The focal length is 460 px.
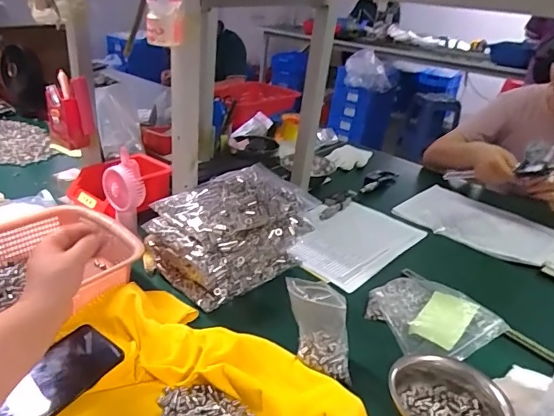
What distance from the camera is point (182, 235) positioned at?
0.651 m

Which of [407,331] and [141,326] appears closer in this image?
[141,326]

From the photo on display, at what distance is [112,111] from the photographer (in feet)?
3.381

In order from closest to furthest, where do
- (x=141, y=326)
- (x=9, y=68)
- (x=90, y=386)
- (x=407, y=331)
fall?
(x=90, y=386), (x=141, y=326), (x=407, y=331), (x=9, y=68)

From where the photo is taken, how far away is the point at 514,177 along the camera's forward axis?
3.389 feet

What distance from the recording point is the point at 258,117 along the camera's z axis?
126.6 cm

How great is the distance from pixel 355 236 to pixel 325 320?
375mm

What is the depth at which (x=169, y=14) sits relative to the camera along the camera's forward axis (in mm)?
581

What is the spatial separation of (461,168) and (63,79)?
91.8cm

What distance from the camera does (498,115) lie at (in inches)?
48.13

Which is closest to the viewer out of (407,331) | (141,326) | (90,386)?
(90,386)

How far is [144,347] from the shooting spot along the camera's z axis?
55.1 cm

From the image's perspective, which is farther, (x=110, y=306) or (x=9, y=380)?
(x=110, y=306)

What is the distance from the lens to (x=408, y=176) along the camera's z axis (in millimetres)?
1265

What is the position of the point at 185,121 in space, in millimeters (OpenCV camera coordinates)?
(-137, -128, 679)

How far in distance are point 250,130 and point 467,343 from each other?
2.643ft

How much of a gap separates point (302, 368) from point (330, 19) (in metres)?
0.618

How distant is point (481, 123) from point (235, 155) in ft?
2.075

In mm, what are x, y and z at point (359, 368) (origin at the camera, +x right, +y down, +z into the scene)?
(106, 209, 593)

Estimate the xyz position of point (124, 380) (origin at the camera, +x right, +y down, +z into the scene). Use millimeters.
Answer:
(-183, 207, 521)

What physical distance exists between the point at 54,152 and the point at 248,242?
0.745m

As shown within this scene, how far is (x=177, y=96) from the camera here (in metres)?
0.653

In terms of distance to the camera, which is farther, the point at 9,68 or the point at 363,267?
the point at 9,68
